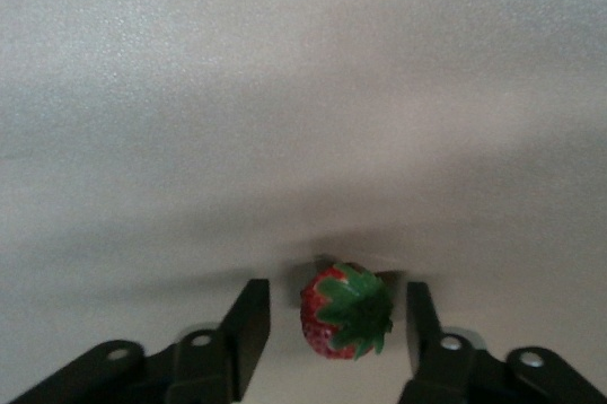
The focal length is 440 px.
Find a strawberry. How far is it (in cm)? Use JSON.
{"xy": [346, 307], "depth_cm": 14.3}
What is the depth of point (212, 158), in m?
0.152
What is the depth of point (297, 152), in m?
0.151
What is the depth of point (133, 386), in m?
0.103
